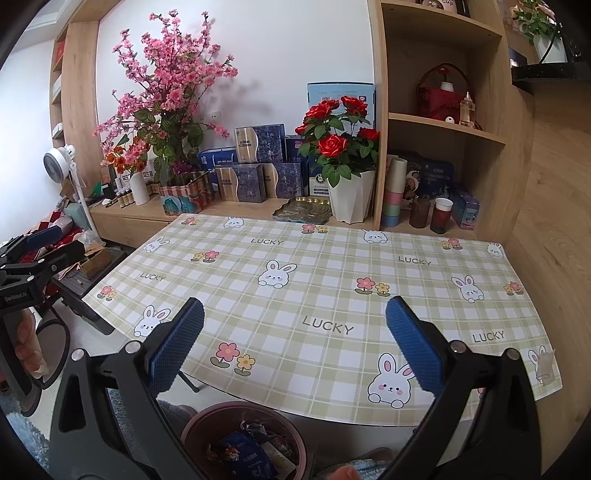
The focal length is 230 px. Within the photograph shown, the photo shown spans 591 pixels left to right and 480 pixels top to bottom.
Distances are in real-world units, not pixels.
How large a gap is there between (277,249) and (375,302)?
0.29 m

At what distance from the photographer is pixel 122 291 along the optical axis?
46.4cm

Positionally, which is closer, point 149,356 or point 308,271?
point 149,356

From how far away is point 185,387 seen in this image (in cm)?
67.2

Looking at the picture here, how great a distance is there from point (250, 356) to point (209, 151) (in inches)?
41.65

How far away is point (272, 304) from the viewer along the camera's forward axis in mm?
442

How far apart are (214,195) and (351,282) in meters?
0.83

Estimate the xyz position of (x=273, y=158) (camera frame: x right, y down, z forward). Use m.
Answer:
(-0.093, -0.323, 0.900)

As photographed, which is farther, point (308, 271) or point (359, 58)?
point (359, 58)

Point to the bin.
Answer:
(196,425)

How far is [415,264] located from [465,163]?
0.61 metres

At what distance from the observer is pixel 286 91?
0.88 meters

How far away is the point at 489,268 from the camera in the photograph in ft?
1.53

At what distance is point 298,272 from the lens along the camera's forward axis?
524 millimetres

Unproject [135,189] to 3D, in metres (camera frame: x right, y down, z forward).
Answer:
(-0.950, -0.277, 1.082)

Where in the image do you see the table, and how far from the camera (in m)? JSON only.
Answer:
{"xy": [314, 295], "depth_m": 0.458}

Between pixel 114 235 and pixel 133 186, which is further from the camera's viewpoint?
pixel 114 235

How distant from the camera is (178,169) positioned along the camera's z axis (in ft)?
3.51

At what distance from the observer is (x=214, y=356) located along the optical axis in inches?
13.17
